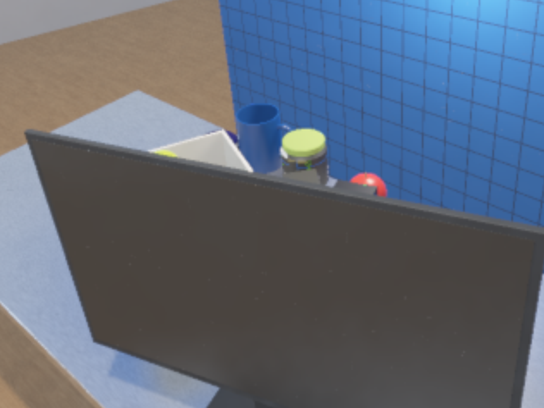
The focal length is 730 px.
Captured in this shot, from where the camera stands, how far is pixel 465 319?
0.667 metres

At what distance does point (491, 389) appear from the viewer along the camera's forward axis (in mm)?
703

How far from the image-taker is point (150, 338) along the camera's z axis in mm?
926

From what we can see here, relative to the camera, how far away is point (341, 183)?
125.7 centimetres

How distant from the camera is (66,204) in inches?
33.22

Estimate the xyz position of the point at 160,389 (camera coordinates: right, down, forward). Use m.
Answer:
(-0.158, 0.265, 1.027)

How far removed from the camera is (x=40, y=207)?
1435mm

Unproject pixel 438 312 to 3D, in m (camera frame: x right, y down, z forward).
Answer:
(0.151, 0.099, 0.677)

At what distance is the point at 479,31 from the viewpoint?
1.404 m

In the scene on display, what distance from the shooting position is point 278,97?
193.9 cm

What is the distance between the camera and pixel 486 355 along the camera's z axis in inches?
26.81

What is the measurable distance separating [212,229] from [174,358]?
0.832 feet

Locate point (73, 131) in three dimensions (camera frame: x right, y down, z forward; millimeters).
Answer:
(-469, -171, 1683)
